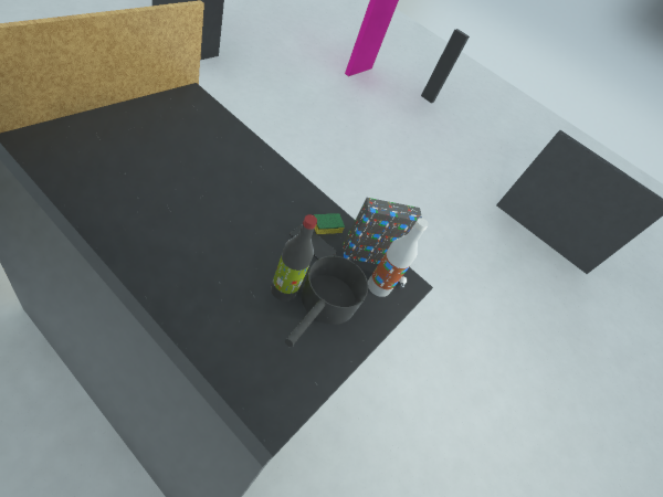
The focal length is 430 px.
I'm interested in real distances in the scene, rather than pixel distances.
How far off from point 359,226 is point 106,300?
69.4 centimetres

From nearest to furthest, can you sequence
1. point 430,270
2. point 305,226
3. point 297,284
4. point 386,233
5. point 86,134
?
point 305,226
point 297,284
point 386,233
point 86,134
point 430,270

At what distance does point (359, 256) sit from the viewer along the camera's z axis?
1.335 m

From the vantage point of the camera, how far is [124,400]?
116.0 cm

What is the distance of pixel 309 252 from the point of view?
104.3cm

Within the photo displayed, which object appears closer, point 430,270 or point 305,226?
point 305,226

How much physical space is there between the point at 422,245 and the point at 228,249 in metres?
1.846

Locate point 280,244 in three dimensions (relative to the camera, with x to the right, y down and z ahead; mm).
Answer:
(-157, -12, 1299)

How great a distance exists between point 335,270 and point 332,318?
0.535ft

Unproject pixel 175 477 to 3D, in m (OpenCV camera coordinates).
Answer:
(-0.442, 0.648, 1.205)

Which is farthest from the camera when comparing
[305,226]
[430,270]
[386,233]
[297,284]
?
[430,270]

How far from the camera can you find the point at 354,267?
1219 mm

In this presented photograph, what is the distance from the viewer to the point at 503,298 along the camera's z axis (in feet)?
9.033

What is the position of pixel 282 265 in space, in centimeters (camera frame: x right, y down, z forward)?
(-12.5, 4.3, 108.1)

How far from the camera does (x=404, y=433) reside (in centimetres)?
200.9

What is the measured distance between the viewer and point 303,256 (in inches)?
40.81

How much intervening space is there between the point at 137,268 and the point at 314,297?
18.44 inches

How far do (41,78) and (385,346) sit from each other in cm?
184.4

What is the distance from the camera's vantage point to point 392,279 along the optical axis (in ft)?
4.005

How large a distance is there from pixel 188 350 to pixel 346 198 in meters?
2.031

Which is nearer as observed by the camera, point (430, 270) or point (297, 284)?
point (297, 284)

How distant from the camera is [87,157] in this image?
128.8 centimetres
